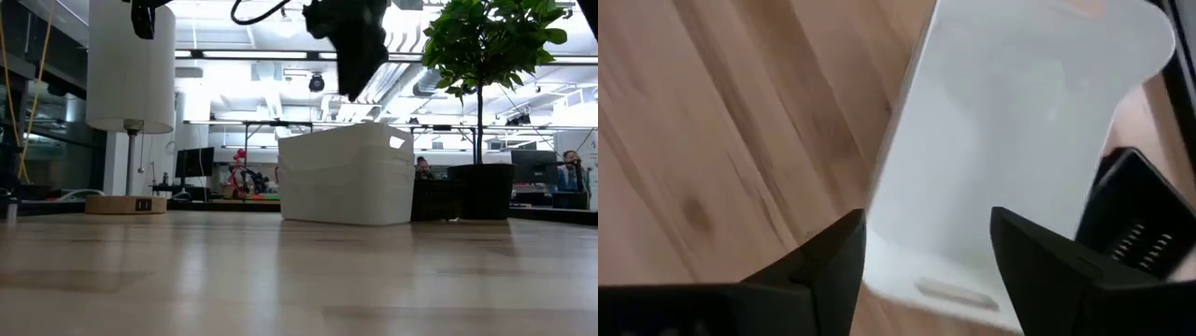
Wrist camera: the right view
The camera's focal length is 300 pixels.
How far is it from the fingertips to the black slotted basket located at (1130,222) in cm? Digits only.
30
